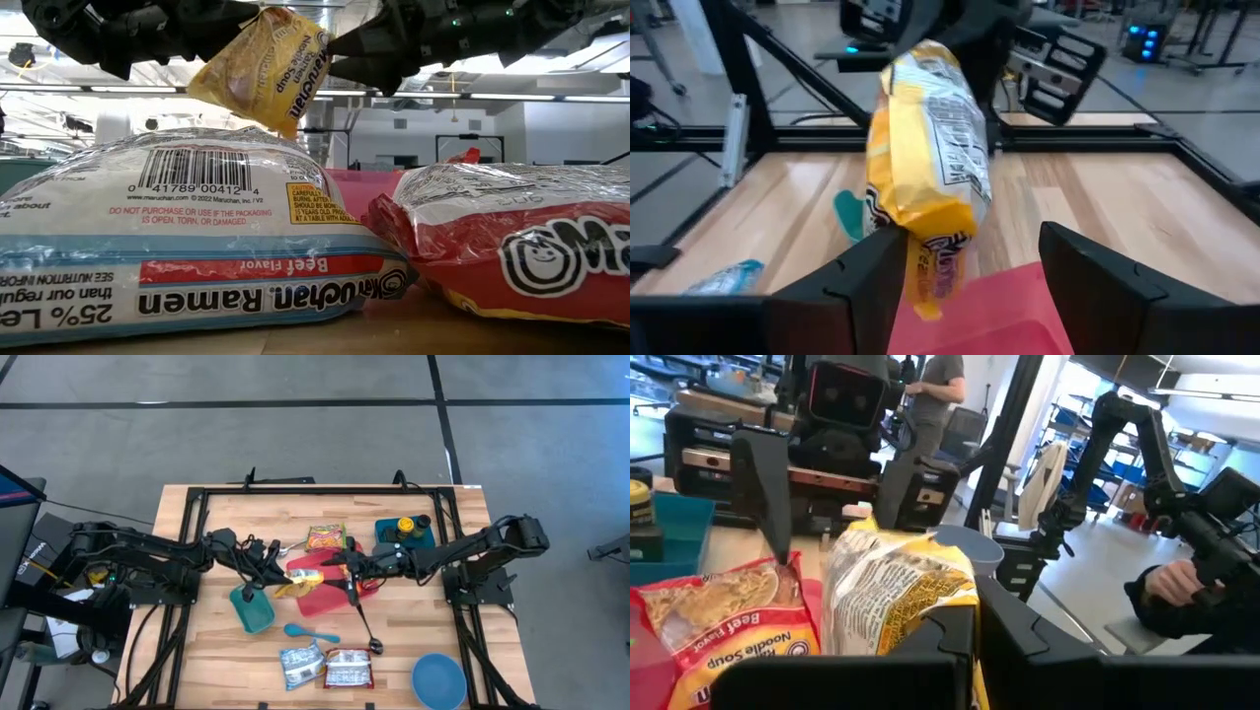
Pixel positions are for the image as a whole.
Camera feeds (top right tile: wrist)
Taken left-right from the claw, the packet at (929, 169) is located 1.5 cm left.
